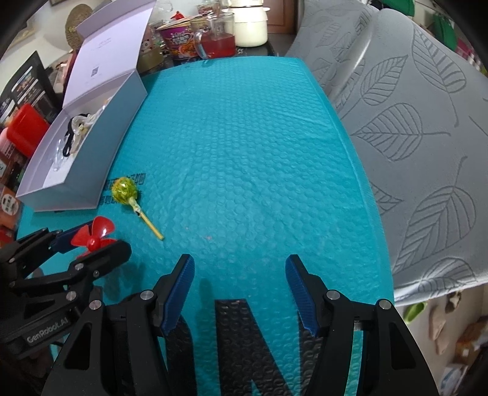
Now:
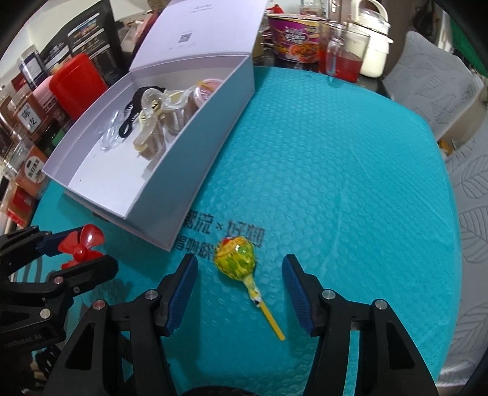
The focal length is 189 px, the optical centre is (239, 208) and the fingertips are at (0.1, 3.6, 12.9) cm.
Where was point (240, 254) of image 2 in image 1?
[121, 184]
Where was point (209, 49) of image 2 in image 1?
[111, 74]
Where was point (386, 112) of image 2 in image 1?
[256, 67]
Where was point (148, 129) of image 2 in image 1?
[76, 141]
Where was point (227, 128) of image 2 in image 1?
[125, 124]
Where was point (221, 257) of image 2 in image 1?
[113, 191]
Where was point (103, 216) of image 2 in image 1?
[60, 207]
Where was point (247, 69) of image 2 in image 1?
[135, 80]
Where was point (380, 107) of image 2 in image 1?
[251, 65]
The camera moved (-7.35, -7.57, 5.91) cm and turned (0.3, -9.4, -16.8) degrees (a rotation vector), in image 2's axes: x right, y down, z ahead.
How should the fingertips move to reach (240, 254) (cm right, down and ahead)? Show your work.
Same point in image 1: (121, 184)
Lens distortion: too large to triangulate
Depth by eye ~ 10.8 cm
Right of the camera = (x - centre x) * depth / focal length = (240 - 239) * 10.8 / 189 = 0.1 cm
Down from the camera = (y - centre y) * depth / focal length = (254 - 208) * 10.8 / 189 = 2.6 cm
Offset = (right, down, depth) - fingertips = (0.1, 2.6, 10.8) - (0.1, 3.6, 12.9) = (0.0, -1.0, -2.1) cm
Between the fingers? maybe
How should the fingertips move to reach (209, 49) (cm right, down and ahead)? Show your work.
Same point in image 1: (111, 74)
Lens distortion: too large to triangulate
Depth by eye ~ 17.7 cm
Right of the camera ~ -3.9 cm
Down from the camera ~ -20.7 cm
Offset = (right, down, depth) - fingertips = (-3.9, -20.7, 17.7) - (0.1, 3.6, 12.9) = (-4.0, -24.3, 4.8) cm
Between the fingers? no
